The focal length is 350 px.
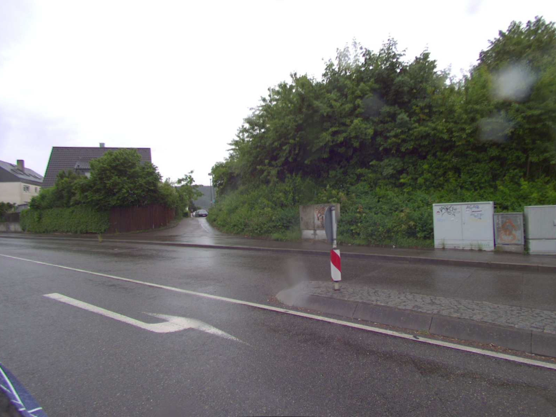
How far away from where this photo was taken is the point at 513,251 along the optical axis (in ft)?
35.1

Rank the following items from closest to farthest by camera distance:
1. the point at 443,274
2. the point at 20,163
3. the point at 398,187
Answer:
1. the point at 443,274
2. the point at 398,187
3. the point at 20,163

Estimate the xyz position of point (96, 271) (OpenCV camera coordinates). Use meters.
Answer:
(-4.82, 1.63, 9.27)

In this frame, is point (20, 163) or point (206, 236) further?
point (20, 163)

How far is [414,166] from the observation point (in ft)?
51.2

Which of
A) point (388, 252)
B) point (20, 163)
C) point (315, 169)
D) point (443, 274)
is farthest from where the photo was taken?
point (20, 163)

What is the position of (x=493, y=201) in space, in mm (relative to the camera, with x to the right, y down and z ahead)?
(8219, -275, 13153)

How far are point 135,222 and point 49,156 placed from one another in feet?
72.8

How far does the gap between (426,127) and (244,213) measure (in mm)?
10053

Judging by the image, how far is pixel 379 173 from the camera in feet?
52.8

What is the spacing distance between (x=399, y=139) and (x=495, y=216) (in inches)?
214

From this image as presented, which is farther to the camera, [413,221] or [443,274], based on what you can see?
[413,221]

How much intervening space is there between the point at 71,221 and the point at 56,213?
2427 mm

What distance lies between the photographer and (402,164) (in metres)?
15.1

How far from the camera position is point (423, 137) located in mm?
14854

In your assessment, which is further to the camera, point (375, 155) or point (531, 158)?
point (375, 155)

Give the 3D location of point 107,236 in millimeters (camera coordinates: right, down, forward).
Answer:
(-10781, 1749, 22058)

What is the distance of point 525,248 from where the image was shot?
10535mm

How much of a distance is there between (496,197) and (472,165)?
6.16 ft

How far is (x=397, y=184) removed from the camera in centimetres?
1551

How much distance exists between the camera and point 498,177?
14.3 metres

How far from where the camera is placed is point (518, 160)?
1356cm

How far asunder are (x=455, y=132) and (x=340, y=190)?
5.50 metres
